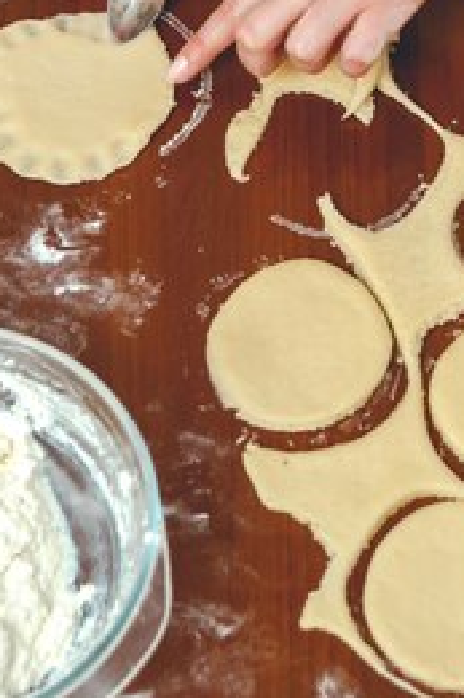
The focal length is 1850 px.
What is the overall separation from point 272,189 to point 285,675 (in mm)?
355

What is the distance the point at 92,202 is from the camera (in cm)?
132

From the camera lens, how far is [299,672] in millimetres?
1166

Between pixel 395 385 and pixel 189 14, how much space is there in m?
0.34

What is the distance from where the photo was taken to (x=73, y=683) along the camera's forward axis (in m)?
1.10

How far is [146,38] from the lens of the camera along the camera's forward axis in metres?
1.39

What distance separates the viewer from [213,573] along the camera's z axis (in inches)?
47.1

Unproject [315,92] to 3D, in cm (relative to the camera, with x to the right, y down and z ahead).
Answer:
(6, -19, 136)

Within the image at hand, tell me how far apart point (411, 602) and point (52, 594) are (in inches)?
9.0

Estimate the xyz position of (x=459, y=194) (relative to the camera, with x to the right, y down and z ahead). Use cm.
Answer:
(17, -11, 133)

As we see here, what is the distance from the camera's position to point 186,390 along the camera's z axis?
125 centimetres

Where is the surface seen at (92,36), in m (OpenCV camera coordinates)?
(-0.10, -0.23, 1.39)

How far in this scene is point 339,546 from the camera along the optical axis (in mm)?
1206

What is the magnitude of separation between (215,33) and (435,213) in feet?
0.68

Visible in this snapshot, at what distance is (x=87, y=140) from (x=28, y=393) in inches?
8.6

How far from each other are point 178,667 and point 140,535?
0.09 meters

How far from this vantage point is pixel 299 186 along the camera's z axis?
133 centimetres

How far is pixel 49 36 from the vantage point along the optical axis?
54.5 inches
